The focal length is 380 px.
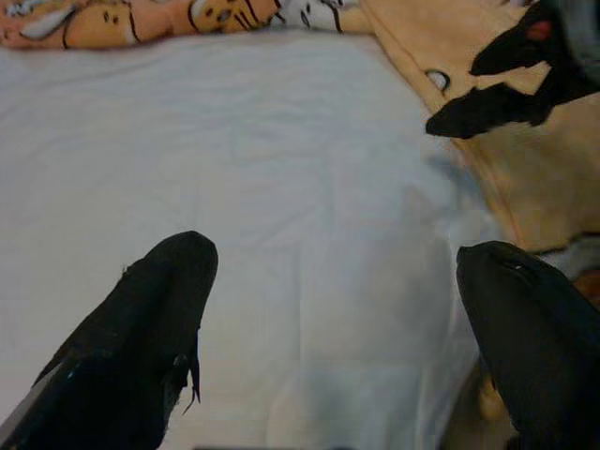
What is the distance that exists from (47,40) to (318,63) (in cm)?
50.6

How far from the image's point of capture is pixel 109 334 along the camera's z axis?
0.060m

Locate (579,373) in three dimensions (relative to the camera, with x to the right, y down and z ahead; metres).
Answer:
(0.044, 0.023, 0.061)

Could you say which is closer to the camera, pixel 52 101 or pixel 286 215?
pixel 286 215

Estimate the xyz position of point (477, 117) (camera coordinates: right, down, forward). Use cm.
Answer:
(12.6, -7.9, 27.8)

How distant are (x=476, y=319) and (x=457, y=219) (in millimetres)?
253

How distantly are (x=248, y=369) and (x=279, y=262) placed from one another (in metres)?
0.084

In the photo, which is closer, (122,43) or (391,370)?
(391,370)

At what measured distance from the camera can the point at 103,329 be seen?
61 millimetres

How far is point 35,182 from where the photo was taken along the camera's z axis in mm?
424

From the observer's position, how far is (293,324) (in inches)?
10.73

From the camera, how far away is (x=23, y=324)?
0.995ft

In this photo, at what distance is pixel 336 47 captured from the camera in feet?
1.584

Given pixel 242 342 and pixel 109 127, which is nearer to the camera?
pixel 242 342

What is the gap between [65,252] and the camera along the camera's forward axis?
347 millimetres

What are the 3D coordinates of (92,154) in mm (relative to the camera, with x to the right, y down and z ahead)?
(-243, -83, 438)

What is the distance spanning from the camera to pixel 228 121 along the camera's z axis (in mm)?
430

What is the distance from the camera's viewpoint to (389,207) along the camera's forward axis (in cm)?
32.5

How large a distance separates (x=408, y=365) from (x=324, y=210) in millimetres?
137

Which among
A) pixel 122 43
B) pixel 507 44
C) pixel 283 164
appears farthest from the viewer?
pixel 122 43

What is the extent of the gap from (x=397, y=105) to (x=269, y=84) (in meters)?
0.160

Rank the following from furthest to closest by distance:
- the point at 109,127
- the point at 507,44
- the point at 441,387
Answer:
the point at 109,127 → the point at 441,387 → the point at 507,44

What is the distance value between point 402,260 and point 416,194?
65mm
